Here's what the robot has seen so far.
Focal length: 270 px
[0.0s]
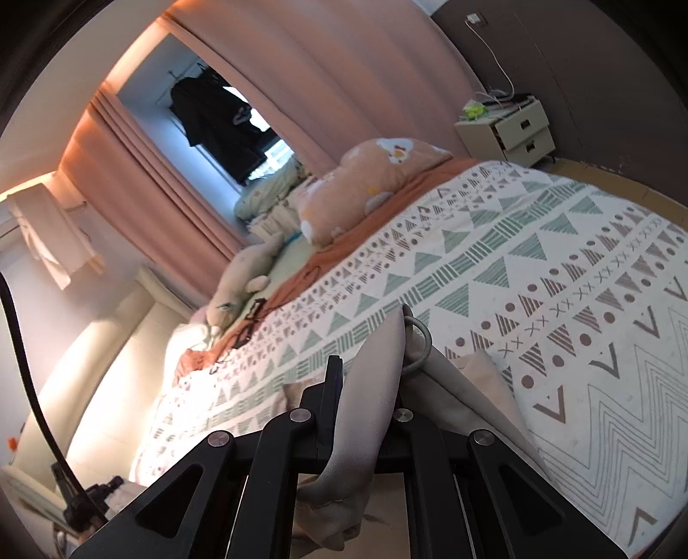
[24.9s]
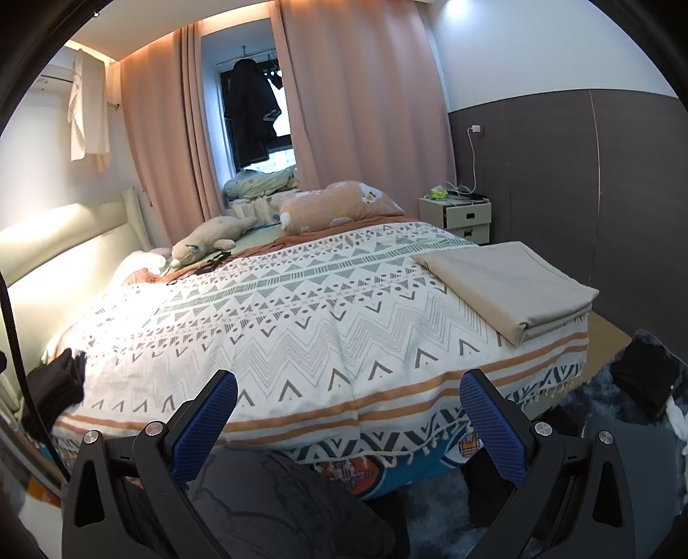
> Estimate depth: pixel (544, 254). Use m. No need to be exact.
Around 1.35 m
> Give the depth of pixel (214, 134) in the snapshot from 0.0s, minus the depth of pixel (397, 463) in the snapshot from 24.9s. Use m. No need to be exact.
1.08 m
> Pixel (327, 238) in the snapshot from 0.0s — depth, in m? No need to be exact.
Around 1.03 m
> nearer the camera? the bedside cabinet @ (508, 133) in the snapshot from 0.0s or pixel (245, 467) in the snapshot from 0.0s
Pixel (245, 467) in the snapshot from 0.0s
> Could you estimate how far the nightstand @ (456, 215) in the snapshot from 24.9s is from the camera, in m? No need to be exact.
Around 1.69 m
